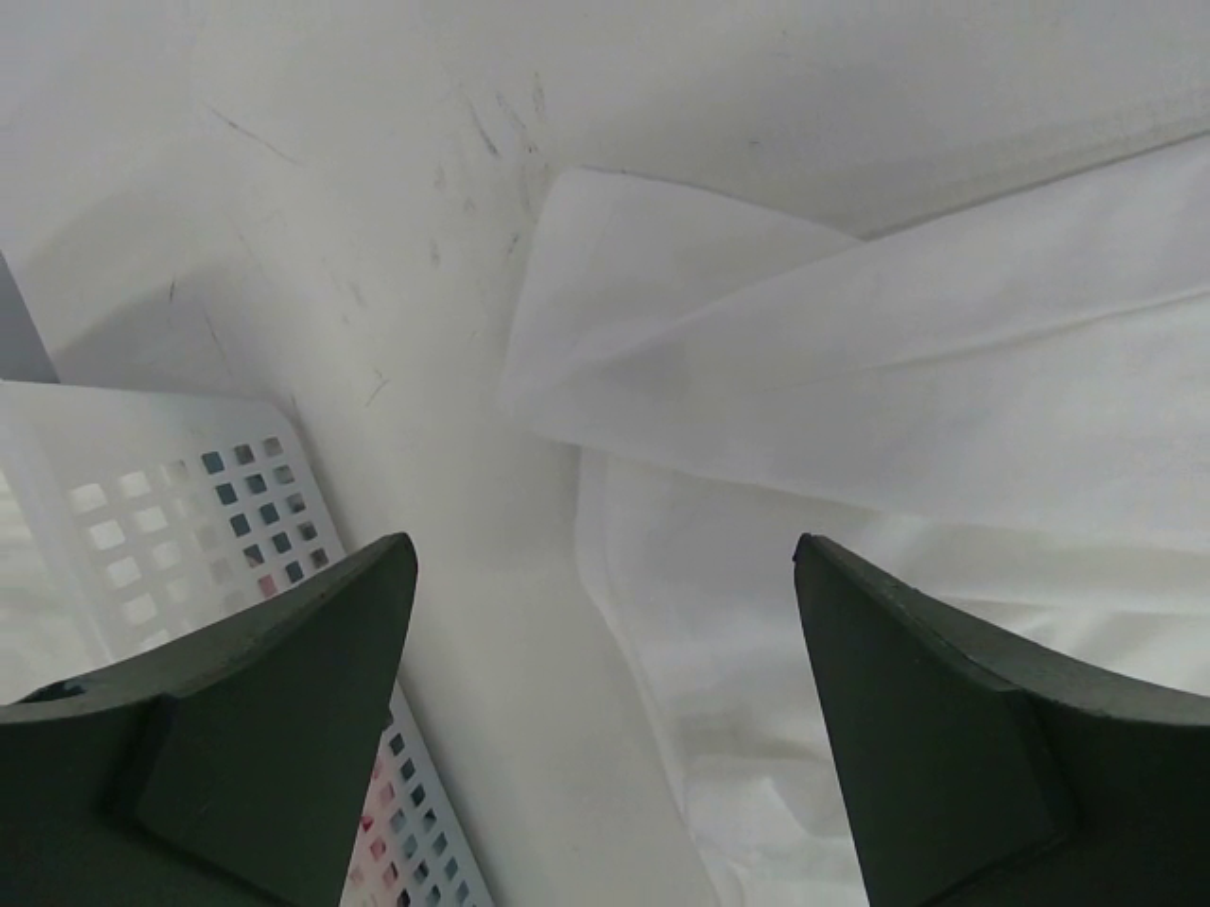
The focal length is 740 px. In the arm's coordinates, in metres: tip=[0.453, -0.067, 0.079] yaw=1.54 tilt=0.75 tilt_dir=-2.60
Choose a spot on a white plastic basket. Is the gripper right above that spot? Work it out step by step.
White plastic basket: pixel (161, 511)
Going straight down, the gripper lands at: (690, 483)
Offset right in the picture ~ -0.135 m
Offset up in the picture ~ -0.011 m
Picture right, in the arm's axes = (cos(yaw), sin(yaw)) = (cos(1.54), sin(1.54)) = (0.031, 1.000)
Picture up, in the arm's axes = (-sin(yaw), cos(yaw)) = (-1.000, 0.031)
Move = offset right * picture right + offset up * picture up = -0.135 * (0.031, 1.000) + (-0.011) * (-1.000, 0.031) = (0.007, -0.135) m
New position = tip + move = (0.453, -0.067) + (0.007, -0.135) = (0.460, -0.202) m
Length of the move = sqrt(0.007**2 + (-0.135)**2) = 0.135 m
Lined up (within 0.02 m)? 0.135 >= 0.02, so no
